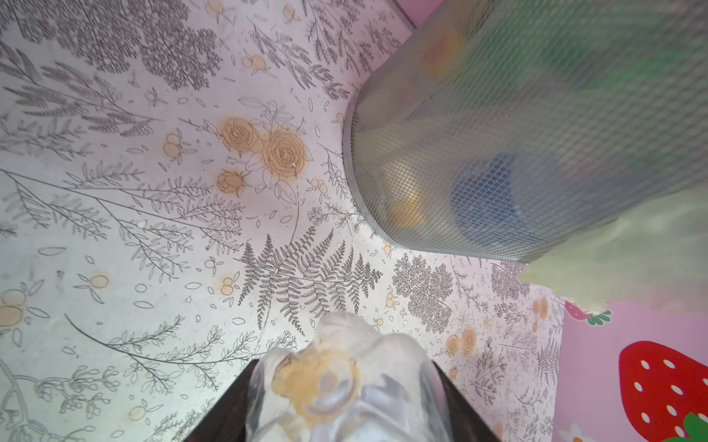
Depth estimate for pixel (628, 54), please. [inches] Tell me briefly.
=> About 3.6 in from the camera.
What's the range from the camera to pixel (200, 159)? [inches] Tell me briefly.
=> Depth: 7.8 in.
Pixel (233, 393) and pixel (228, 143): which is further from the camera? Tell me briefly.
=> Pixel (228, 143) sits farther back.
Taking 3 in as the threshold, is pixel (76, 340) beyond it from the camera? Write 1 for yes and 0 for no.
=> 1
